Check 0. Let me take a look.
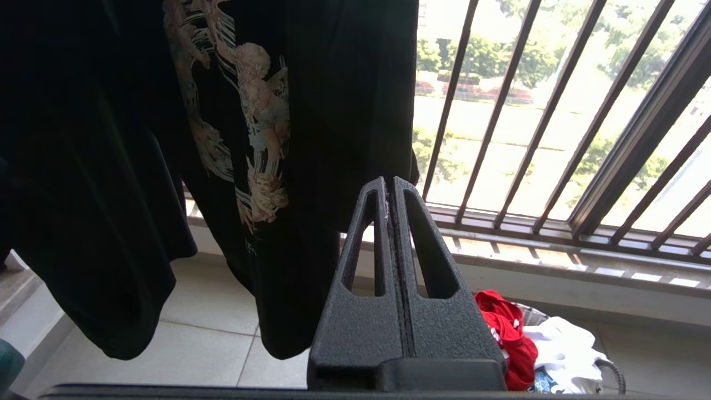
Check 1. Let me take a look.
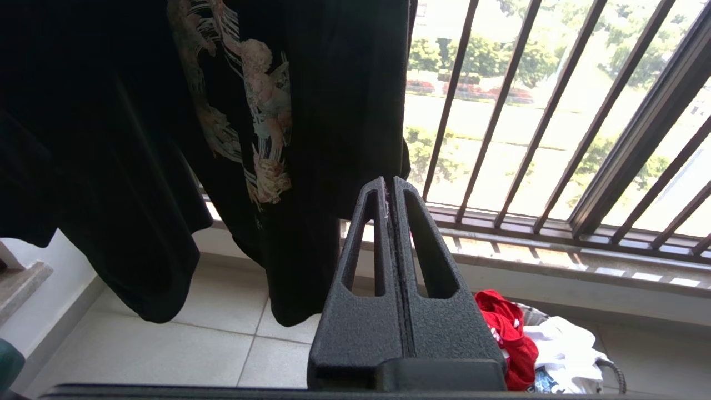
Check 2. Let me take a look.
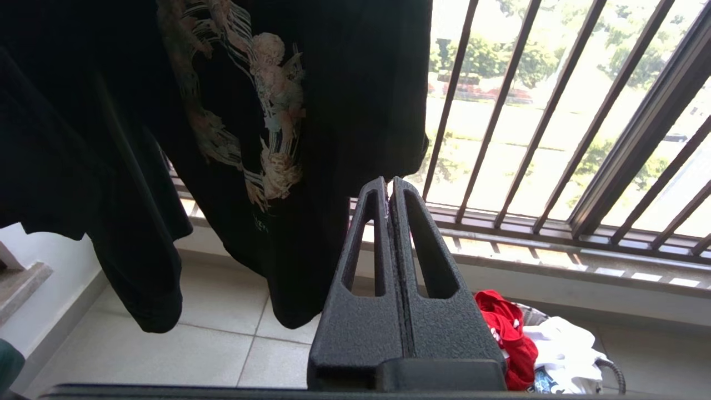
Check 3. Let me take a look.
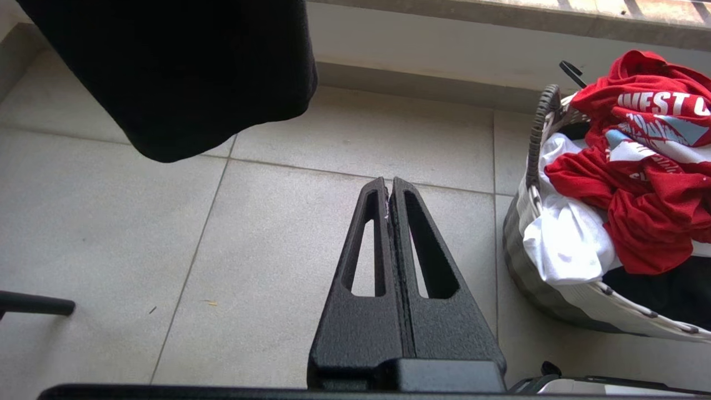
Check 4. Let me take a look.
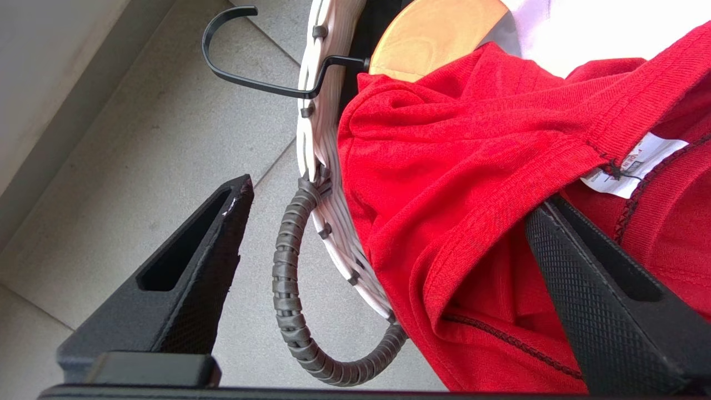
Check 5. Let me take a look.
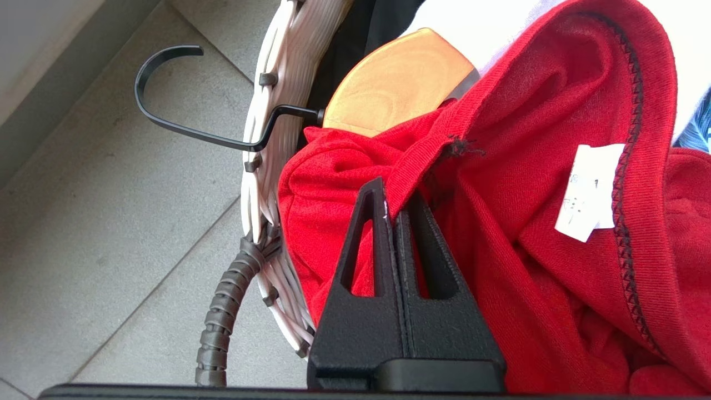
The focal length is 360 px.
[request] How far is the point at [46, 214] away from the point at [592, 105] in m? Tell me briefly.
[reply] Just about 0.658 m.
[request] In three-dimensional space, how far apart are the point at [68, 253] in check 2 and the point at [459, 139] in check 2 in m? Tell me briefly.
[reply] About 1.258 m, straight-line.
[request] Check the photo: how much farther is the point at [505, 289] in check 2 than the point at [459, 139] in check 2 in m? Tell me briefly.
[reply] 0.229 m more distance.
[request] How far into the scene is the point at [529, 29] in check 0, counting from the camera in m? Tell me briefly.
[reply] About 0.795 m.
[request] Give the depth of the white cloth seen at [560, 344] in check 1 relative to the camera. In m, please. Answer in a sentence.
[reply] It's 0.862 m away.
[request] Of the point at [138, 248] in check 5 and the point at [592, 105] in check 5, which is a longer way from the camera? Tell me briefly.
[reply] Looks like the point at [138, 248] in check 5.
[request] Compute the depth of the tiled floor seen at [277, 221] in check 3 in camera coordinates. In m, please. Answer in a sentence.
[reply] Its depth is about 0.756 m.
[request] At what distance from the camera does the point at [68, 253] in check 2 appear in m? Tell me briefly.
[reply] Looks like 1.138 m.
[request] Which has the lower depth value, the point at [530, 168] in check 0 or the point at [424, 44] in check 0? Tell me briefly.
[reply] Looks like the point at [424, 44] in check 0.
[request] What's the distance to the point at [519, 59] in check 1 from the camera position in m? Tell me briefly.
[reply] About 0.835 m from the camera.
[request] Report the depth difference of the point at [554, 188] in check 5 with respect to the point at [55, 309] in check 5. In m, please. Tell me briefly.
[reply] Close to -0.394 m.
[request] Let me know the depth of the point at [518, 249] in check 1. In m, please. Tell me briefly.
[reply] Maybe 1.177 m.
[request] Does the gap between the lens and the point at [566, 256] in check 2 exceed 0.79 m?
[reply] yep
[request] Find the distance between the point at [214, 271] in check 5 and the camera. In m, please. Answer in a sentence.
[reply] The camera is 0.553 m from the point at [214, 271] in check 5.
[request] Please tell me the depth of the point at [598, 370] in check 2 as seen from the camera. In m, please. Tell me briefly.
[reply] Roughly 0.802 m from the viewpoint.
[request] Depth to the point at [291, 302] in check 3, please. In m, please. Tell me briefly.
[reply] Close to 0.687 m.
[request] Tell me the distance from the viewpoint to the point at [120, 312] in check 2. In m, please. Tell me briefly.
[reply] Roughly 1.226 m from the viewpoint.
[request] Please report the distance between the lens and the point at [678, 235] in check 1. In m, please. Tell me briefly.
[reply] Approximately 1.165 m.
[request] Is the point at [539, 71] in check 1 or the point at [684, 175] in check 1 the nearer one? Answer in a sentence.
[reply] The point at [539, 71] in check 1 sits closer.
